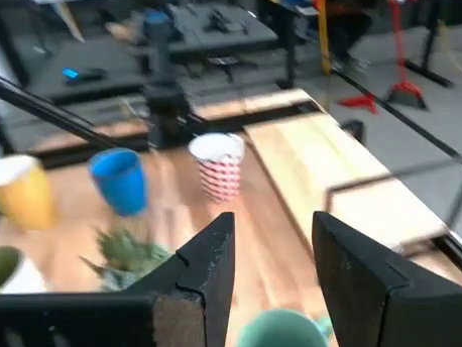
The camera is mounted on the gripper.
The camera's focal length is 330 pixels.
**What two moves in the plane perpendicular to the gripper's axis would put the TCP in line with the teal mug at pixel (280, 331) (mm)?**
right: 26mm, down: 228mm

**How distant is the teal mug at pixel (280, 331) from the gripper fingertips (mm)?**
285mm

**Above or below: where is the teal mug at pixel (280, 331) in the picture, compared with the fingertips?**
below

